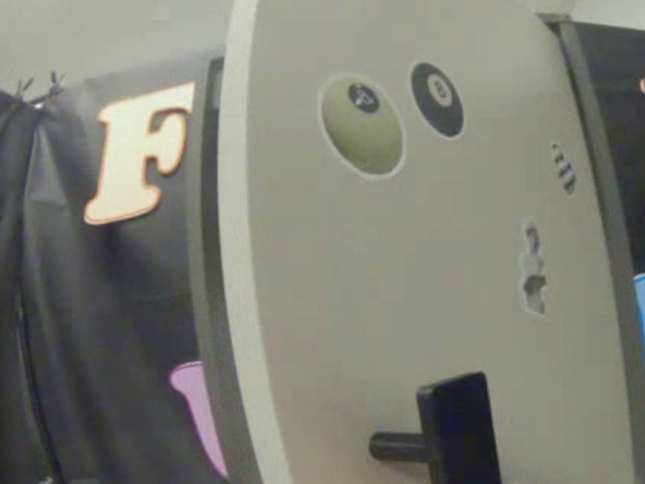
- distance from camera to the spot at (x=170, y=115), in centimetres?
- about 99.5 centimetres
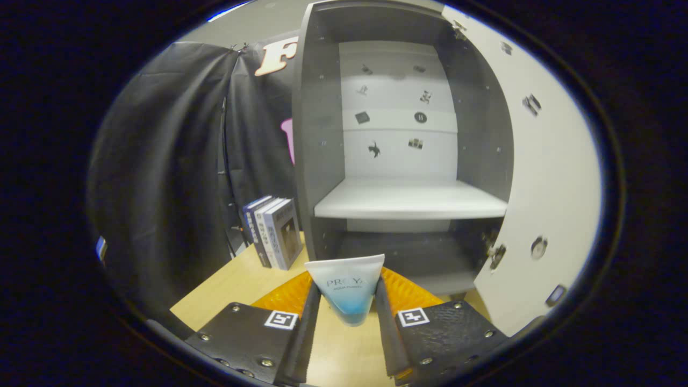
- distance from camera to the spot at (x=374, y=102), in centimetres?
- about 43.0 centimetres
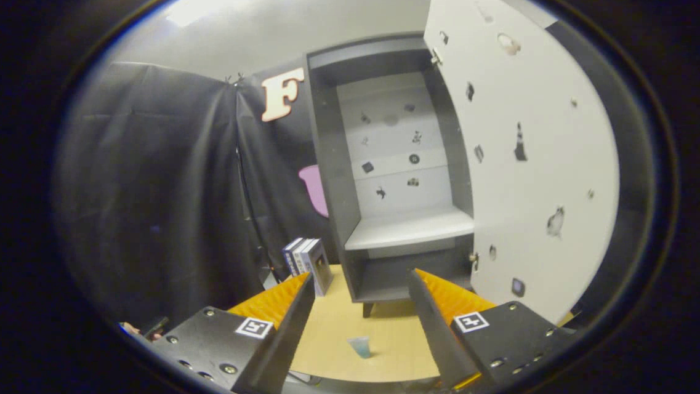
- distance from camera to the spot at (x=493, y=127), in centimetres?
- about 23.8 centimetres
